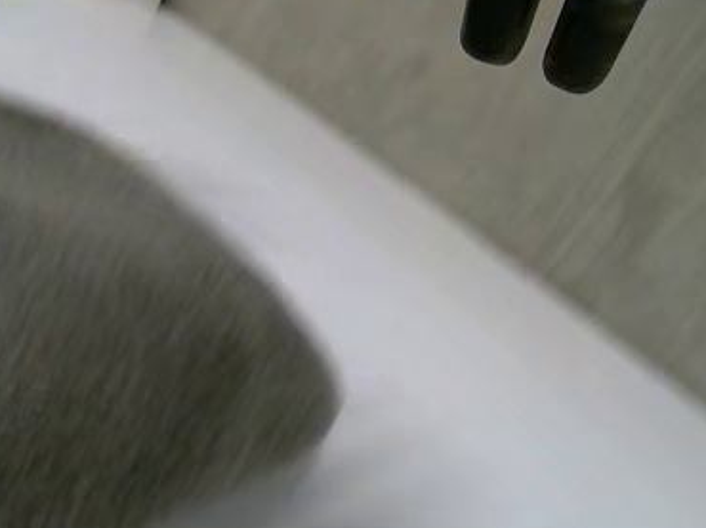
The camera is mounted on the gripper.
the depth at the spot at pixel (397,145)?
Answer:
around 73.4 centimetres
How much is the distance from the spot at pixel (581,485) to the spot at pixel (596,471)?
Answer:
around 2.4 centimetres
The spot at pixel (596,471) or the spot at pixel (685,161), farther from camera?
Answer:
the spot at pixel (685,161)
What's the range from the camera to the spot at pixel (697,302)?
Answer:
around 59.5 centimetres
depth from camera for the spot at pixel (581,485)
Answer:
around 39.0 centimetres
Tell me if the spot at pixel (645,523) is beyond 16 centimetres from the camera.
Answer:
yes
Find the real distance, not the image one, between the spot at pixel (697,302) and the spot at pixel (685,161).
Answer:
around 10.7 centimetres
